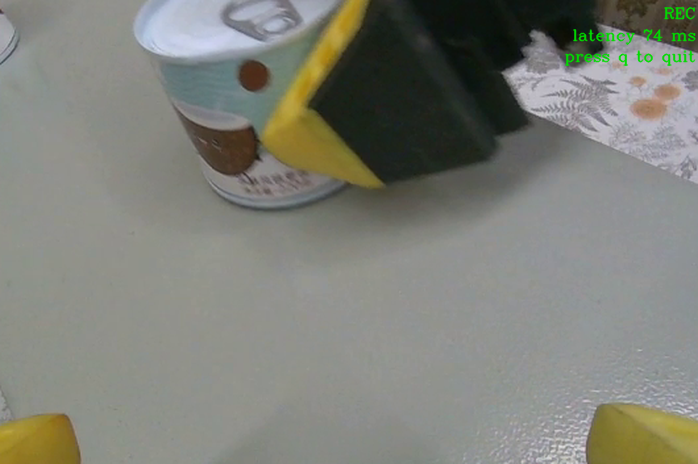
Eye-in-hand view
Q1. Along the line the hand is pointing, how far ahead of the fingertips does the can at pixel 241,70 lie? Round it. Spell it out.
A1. Nine centimetres.

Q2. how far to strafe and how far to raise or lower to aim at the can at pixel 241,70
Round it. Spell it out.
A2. Left three centimetres; up five centimetres.

